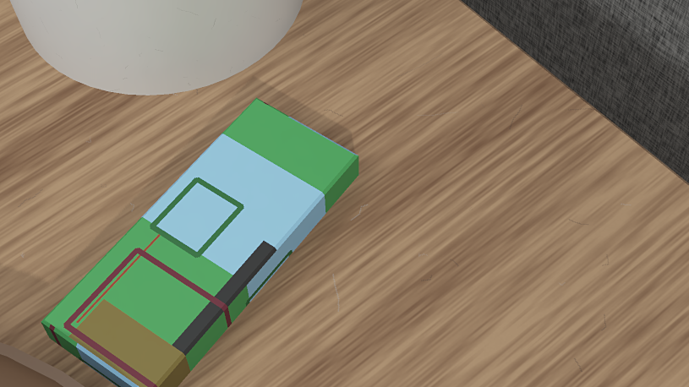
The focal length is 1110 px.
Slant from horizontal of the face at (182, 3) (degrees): 90
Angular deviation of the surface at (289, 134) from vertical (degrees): 90
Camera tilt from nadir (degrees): 34
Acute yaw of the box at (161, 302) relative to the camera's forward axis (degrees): 37
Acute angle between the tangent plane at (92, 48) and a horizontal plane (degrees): 88
